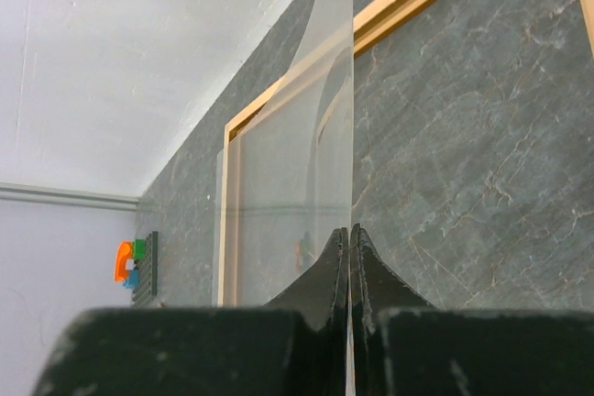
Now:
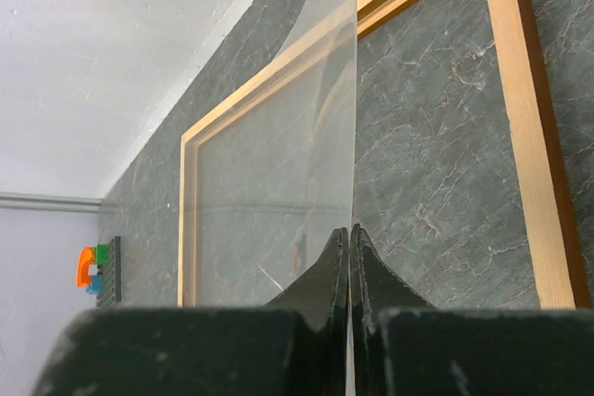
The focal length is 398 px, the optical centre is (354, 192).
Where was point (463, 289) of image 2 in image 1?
[542, 257]
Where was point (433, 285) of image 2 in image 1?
[506, 255]
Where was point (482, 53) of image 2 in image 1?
[561, 10]
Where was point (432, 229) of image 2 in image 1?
[504, 196]
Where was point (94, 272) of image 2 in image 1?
[131, 267]
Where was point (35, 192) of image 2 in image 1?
[77, 188]
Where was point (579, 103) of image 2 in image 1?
out of view
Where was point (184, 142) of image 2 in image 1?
[228, 131]
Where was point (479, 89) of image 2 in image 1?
[558, 47]
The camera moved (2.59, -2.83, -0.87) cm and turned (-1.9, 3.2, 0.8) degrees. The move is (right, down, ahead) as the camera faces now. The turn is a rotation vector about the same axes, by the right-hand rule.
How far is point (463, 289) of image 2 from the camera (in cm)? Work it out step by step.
Same point in image 1: (542, 257)
Lens distortion: small
With the camera's turn undone = (542, 257) rotated by (1.9, -3.2, -0.8) degrees = (515, 240)
Shift in x = 515 - 463 = 52 px
Pixels from centre = 515 - 354 = 161 px
Depth = (focal length × move right - pixels from centre × move ahead) / shift = (398 × 2.59 - 161 × (-0.87)) / 52 = (1030.82 - (-140.07)) / 52 = 1170.89 / 52 = 22.5 cm
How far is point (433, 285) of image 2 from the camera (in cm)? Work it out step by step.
Same point in image 1: (506, 255)
Lens distortion: small
With the camera's turn undone = (506, 255) rotated by (1.9, -3.2, -0.8) degrees = (481, 239)
Shift in x = 481 - 433 = 48 px
Pixels from centre = 481 - 354 = 127 px
Depth = (focal length × move right - pixels from centre × move ahead) / shift = (398 × 2.59 - 127 × (-0.87)) / 48 = (1030.82 - (-110.49)) / 48 = 1141.31 / 48 = 23.8 cm
